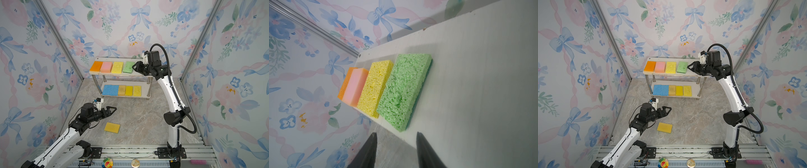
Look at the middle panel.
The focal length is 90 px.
### Where's the green sponge at (404, 91) relative to the claw, left or right?
right

### Along the gripper's pointing direction, would the green sponge at (404, 91) lie beyond a 4.1 cm advance?
Yes

